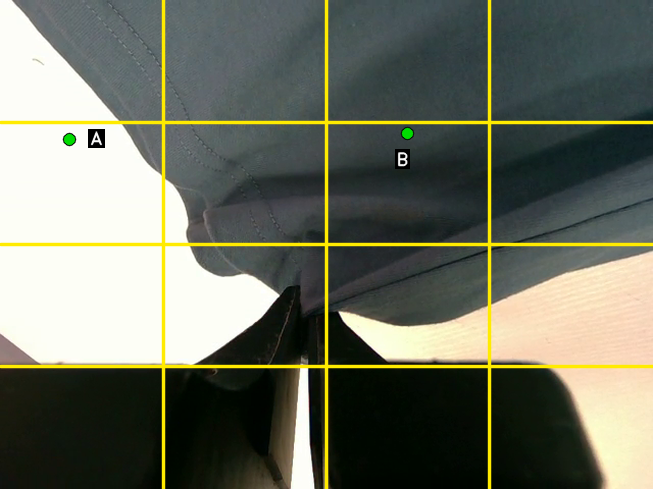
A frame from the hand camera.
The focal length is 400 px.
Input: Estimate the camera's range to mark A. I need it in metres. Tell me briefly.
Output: 0.162 metres or so.
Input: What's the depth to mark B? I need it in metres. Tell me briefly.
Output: Maybe 0.131 metres.
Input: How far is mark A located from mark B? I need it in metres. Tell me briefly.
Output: Roughly 0.135 metres in a straight line.
